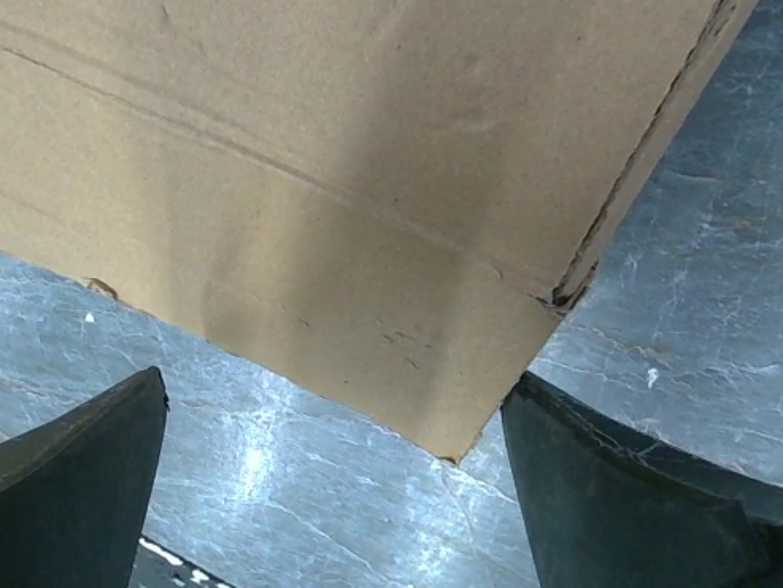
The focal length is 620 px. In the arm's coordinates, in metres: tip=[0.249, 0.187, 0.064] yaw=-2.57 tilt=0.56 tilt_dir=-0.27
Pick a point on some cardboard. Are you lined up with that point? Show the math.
Cardboard: at (358, 154)
Where the gripper would land: (398, 294)
Offset right in the image: about 0.011 m (measured parallel to the ground, though from here the point appears left of the landing spot)
Offset up in the image: about 0.060 m
Image right, in the arm's axes = (cos(yaw), sin(yaw)) = (cos(-2.57), sin(-2.57)) = (-0.841, -0.541)
Image up, in the arm's axes = (-sin(yaw), cos(yaw)) = (0.541, -0.841)
Move = offset right * image right + offset up * image up = 0.011 * (-0.841, -0.541) + 0.060 * (0.541, -0.841) = (0.023, -0.056) m
New position = tip + move = (0.249, 0.187) + (0.023, -0.056) = (0.272, 0.131) m
Distance to move = sqrt(0.023^2 + (-0.056)^2) = 0.061 m
Lined up (within 0.02 m)? 0.061 >= 0.02, so no
